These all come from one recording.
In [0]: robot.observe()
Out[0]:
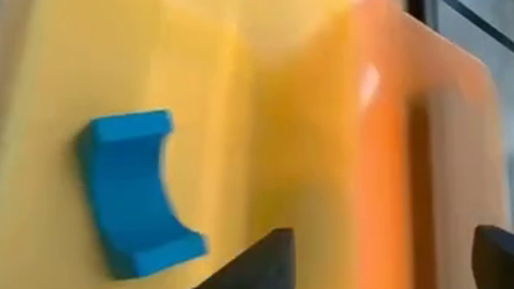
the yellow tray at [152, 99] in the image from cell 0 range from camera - 23.8 centimetres
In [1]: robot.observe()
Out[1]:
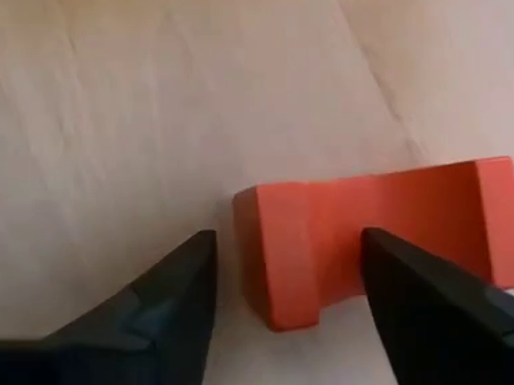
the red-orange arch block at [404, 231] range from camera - 10.7 centimetres
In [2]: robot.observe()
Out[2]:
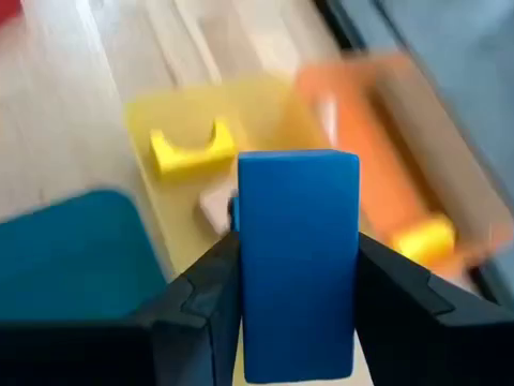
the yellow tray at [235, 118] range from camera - 29.7 centimetres
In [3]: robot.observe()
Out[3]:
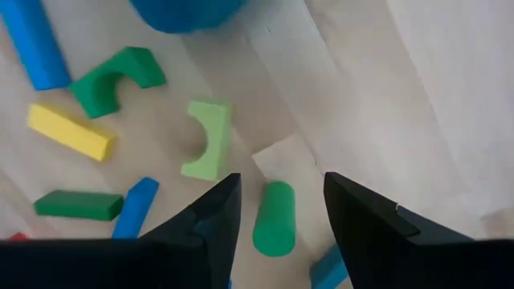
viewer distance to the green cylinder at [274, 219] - 18.1 centimetres
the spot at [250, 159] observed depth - 22.7 centimetres
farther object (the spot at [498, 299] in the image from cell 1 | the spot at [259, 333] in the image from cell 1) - the spot at [259, 333] in the image from cell 1
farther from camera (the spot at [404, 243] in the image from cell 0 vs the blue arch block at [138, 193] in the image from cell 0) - the spot at [404, 243] in the image from cell 0
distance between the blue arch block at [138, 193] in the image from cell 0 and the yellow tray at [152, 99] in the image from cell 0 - 5.1 centimetres
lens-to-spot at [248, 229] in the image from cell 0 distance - 24.5 centimetres
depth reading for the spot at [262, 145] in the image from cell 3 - 22.1 centimetres
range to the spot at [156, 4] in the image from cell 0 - 25.2 centimetres
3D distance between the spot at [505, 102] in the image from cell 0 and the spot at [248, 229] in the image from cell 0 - 236.5 centimetres
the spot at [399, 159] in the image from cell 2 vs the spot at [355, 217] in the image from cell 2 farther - the spot at [399, 159] in the image from cell 2
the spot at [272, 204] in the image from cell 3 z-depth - 20.0 centimetres
